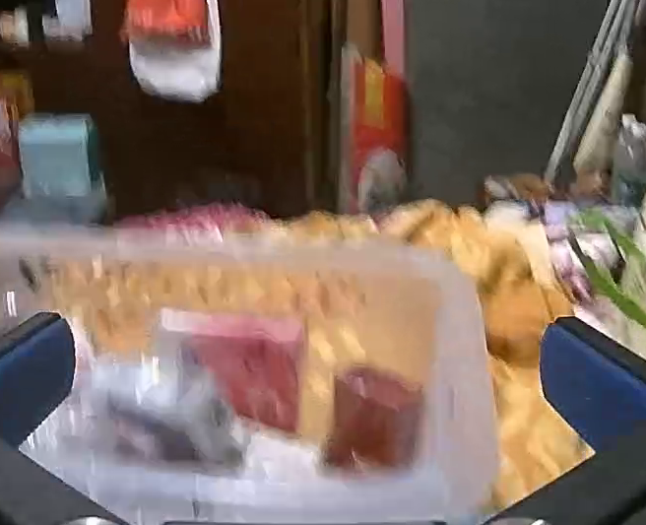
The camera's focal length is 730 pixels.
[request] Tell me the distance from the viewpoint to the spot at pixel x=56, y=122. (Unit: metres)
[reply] Roughly 2.533 metres from the viewpoint.
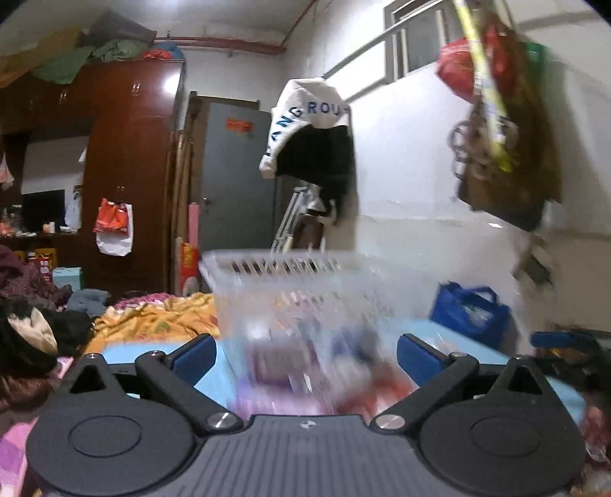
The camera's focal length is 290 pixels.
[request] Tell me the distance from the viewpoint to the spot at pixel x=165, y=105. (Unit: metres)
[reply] Roughly 1.918 metres from the viewpoint.
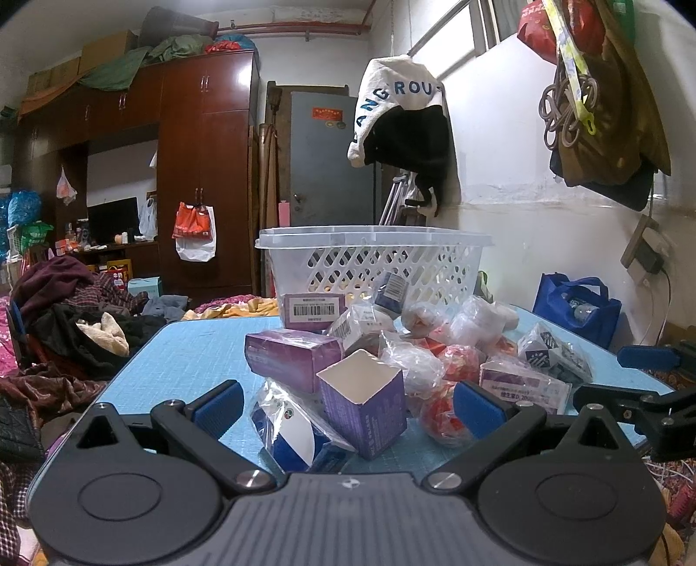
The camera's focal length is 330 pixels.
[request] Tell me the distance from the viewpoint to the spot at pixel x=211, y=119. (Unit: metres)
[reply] Roughly 2.055 metres from the viewpoint.
